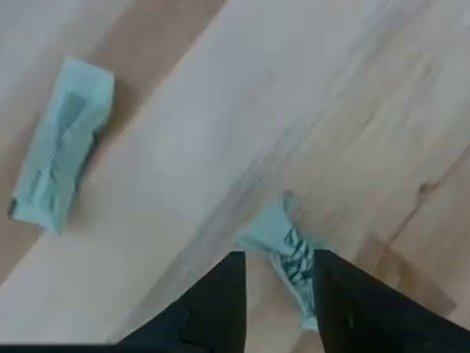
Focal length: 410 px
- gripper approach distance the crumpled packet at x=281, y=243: 0.031 m.
